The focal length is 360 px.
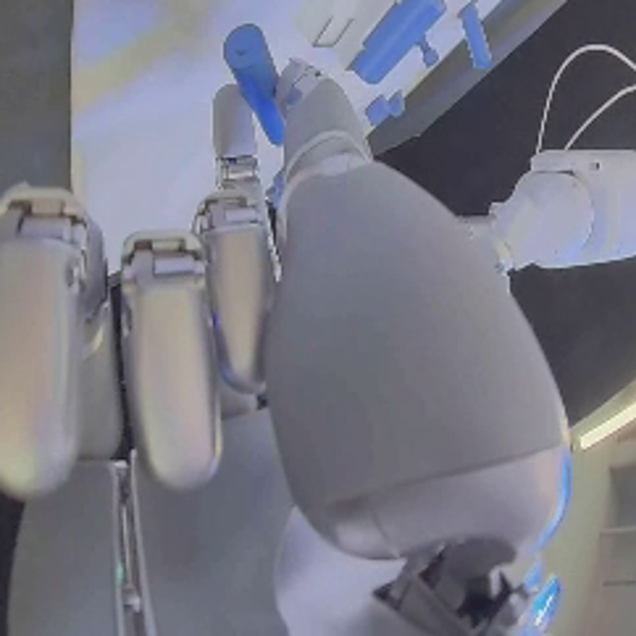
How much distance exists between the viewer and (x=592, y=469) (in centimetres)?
209.6

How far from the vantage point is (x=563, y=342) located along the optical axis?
0.993 m

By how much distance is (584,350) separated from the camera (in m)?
0.970

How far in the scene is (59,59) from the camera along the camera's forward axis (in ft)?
0.290

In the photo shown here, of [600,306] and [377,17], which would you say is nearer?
[377,17]

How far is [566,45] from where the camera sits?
0.536 meters

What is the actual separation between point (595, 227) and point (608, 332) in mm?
856

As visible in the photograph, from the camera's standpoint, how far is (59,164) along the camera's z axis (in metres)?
0.134

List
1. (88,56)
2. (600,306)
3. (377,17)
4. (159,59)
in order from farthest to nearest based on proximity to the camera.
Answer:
(600,306), (377,17), (159,59), (88,56)

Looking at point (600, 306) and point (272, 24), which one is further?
point (600, 306)

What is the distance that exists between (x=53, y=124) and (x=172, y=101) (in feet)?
0.184

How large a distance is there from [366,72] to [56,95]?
0.522 ft

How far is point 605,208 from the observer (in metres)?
0.313

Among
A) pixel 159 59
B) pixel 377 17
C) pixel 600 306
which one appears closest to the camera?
pixel 159 59

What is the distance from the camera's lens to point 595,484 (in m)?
2.109

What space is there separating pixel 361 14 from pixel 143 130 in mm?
120

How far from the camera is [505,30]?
15.85 inches

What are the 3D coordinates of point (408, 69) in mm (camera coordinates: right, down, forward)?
(90, -186, 293)

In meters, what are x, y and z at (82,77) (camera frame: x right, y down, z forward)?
(-0.088, -0.065, 0.098)

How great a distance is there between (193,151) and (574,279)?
1.120 meters

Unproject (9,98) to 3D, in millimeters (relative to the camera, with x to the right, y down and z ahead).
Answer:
(-113, -54, 86)

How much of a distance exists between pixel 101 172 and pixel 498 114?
0.821 meters
